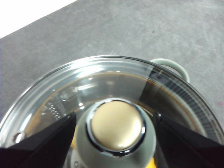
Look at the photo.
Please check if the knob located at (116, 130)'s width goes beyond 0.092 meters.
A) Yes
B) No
B) No
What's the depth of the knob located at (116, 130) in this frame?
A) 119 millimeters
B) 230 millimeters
A) 119 millimeters
